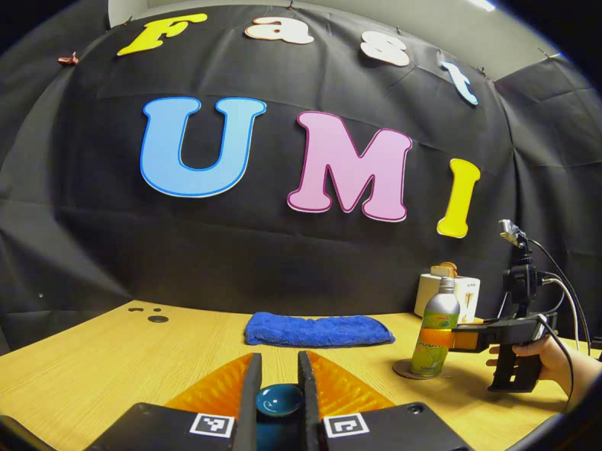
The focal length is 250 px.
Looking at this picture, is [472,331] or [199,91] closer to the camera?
[472,331]

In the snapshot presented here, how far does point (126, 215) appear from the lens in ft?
1.66

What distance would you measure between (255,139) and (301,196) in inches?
8.17

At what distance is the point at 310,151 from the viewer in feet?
1.99

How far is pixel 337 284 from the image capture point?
65.1cm

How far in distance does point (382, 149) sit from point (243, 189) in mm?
415

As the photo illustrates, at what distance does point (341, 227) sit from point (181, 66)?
724 mm

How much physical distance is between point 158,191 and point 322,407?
0.61m

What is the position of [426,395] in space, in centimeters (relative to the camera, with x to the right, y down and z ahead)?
(19.3, 27.3, 23.3)

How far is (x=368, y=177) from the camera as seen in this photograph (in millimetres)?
645

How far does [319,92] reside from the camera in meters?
0.61

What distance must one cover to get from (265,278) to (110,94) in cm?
78.8

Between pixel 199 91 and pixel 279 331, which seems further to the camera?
pixel 199 91

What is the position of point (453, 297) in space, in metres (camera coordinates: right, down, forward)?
(0.241, 0.121, 0.307)

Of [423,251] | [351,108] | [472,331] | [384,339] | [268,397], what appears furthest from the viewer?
[423,251]

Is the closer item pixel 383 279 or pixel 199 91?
pixel 199 91

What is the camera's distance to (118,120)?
46.6 cm

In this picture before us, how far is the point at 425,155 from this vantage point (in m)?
0.69

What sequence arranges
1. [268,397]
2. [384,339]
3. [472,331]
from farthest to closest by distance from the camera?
[384,339], [472,331], [268,397]

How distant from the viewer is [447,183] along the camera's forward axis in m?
0.70

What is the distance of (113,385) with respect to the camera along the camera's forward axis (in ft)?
0.56

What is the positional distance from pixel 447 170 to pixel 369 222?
1.234 feet

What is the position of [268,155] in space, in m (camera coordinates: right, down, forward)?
(-0.079, -0.203, 0.589)
